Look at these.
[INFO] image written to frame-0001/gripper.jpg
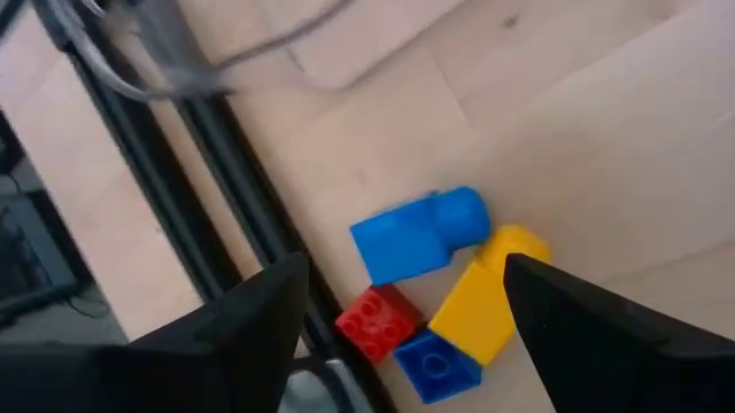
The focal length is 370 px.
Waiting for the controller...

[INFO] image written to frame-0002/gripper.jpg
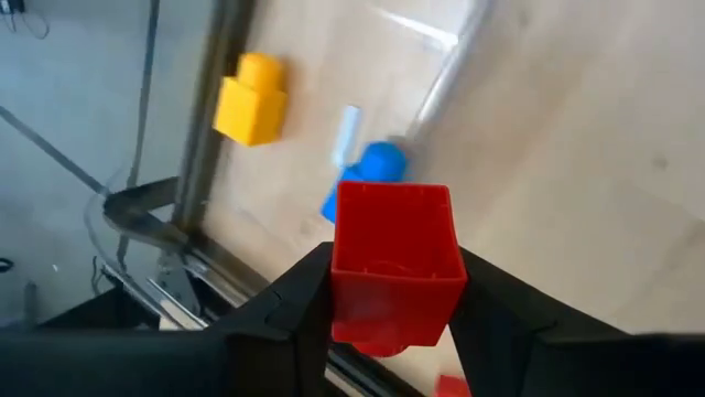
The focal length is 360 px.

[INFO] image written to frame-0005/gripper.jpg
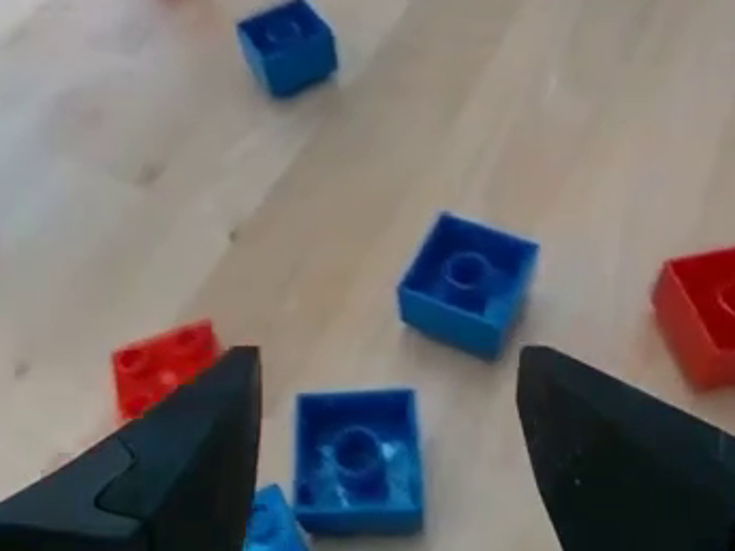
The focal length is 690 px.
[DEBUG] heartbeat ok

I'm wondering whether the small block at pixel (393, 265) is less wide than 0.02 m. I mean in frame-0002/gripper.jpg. No
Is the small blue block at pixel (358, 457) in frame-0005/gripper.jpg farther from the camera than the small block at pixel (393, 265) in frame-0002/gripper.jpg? Yes
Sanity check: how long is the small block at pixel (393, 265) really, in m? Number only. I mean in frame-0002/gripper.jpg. 0.051
